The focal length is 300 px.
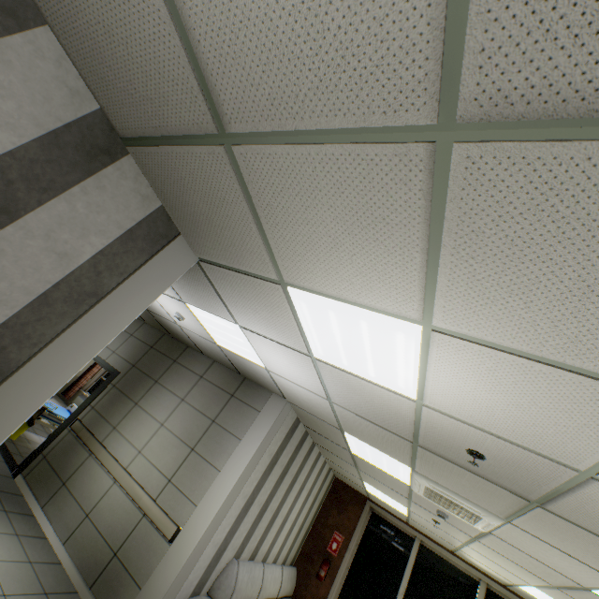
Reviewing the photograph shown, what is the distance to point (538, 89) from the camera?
752mm

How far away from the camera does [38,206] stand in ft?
5.64

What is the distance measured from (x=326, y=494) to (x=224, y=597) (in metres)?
4.25

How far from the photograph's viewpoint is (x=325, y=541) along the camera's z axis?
7.46m

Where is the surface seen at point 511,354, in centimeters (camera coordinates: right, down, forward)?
(103, 27, 145)

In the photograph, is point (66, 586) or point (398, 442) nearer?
point (398, 442)

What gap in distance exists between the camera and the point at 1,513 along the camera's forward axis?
13.4 ft

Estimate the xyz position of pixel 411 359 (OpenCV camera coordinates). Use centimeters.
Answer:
(73, 40, 196)

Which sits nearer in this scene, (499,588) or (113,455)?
(113,455)

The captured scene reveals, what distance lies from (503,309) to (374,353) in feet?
3.28

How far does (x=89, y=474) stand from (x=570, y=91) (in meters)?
6.59

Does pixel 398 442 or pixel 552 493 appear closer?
pixel 552 493

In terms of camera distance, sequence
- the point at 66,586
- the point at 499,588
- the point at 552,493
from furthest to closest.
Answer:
the point at 499,588 → the point at 66,586 → the point at 552,493

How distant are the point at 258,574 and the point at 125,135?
6759 mm

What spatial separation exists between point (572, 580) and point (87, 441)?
709 cm

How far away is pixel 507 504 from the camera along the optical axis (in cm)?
288

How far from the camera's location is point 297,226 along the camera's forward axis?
1621mm

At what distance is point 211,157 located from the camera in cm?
160

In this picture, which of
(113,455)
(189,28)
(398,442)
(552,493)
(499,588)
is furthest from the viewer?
(499,588)

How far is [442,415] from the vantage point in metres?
2.29

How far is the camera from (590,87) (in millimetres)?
704

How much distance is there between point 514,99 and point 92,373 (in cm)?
1608

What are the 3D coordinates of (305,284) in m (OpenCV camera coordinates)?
(0.04, -0.10, 2.00)
